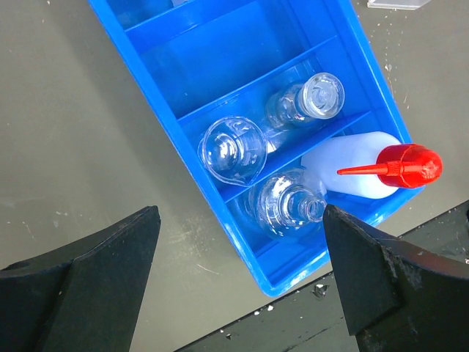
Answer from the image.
* **the white squeeze bottle near (414, 168) span across (millimeters):** 57
* **the white squeeze bottle near (414, 168) real-world length (millimeters):** 116
* **spatial distance the white squeeze bottle near (414, 168) to the blue divided bin near (207, 60) (millimeters):** 222
